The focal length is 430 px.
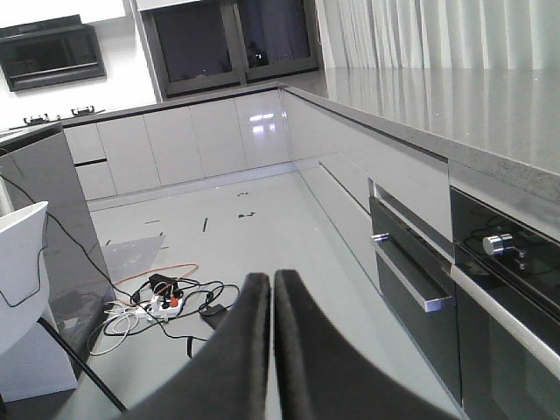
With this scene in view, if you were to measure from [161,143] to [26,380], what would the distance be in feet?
8.018

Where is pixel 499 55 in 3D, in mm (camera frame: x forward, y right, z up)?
(1661, 873, 521)

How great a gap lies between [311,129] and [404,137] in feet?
4.774

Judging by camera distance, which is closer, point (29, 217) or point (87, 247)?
point (29, 217)

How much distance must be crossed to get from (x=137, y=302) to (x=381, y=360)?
4.029 feet

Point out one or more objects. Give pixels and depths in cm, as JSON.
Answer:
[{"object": "fridge", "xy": [53, 227], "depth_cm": 169.8}]

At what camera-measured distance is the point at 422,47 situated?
224.5 cm

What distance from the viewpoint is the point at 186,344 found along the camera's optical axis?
170.9cm

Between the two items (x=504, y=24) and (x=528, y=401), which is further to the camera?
(x=504, y=24)

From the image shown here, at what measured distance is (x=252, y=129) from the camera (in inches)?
150.38

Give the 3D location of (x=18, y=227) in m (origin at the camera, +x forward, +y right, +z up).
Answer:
(1.056, -0.610, -0.086)

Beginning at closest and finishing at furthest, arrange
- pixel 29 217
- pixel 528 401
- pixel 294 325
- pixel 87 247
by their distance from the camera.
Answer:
pixel 294 325 → pixel 528 401 → pixel 29 217 → pixel 87 247

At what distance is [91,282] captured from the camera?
1.967 meters

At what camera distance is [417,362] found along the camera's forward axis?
142.8 centimetres

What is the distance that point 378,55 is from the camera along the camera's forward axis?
2.932m

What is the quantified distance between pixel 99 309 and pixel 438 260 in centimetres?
160.6

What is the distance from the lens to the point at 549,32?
1388 mm

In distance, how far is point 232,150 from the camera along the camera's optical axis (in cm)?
385.8
